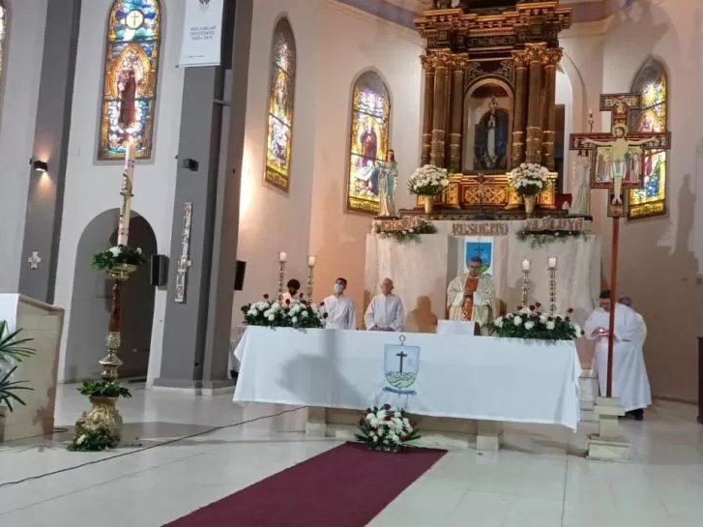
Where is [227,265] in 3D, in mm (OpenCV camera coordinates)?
(-2100, 33, 12063)

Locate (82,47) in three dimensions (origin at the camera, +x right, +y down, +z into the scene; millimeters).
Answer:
(-5072, -4081, 13574)

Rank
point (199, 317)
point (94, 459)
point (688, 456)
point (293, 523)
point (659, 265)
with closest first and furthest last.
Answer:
1. point (293, 523)
2. point (94, 459)
3. point (688, 456)
4. point (199, 317)
5. point (659, 265)

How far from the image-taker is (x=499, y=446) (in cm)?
719

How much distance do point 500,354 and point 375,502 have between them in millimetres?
2498

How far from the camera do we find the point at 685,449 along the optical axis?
7543 millimetres

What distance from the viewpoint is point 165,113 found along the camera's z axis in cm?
1274

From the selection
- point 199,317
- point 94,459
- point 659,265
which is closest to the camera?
point 94,459

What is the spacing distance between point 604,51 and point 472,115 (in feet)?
12.4

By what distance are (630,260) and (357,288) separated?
6203 millimetres

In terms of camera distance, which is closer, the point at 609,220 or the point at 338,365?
the point at 338,365

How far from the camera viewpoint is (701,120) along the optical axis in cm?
1293

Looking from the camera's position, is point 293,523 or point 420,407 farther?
point 420,407

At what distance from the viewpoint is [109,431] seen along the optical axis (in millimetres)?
6475

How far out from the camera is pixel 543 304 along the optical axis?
40.6 ft

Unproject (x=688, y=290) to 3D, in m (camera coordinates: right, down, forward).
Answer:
(6.45, 0.52, 12.99)

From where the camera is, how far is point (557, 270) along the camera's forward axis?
12.6m

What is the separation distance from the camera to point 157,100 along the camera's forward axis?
12.9 m

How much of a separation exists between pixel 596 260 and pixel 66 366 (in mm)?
9715

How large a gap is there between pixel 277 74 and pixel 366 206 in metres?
4.04

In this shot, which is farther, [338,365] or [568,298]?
[568,298]

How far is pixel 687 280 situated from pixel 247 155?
866 cm

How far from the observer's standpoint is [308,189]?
15315 millimetres
